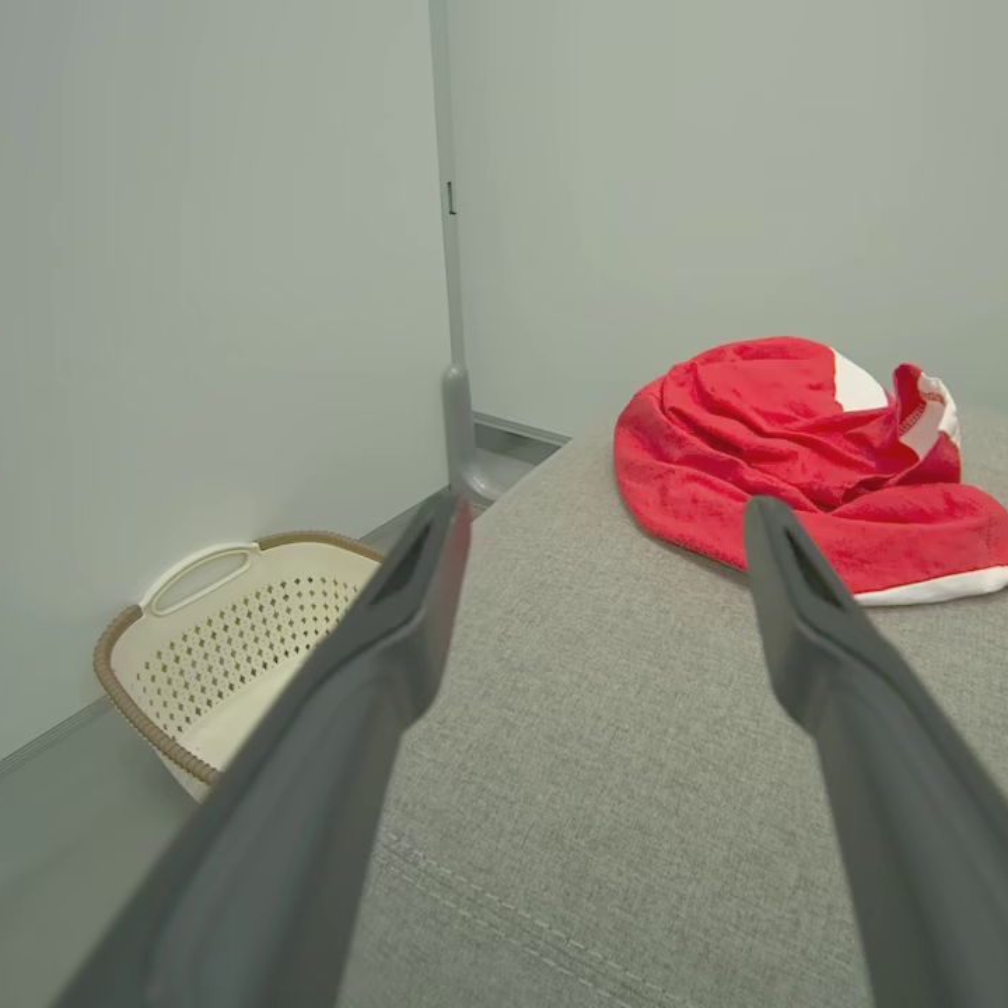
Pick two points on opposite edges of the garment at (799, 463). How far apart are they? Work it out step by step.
Physical span ≈ 21.1 cm
Endpoints: (619, 421), (1006, 512)
Apparent span = √((1006 - 619)² + (512 - 421)²) = 398 px
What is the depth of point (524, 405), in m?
1.10
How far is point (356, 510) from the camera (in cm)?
79.4
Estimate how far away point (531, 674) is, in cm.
28.2
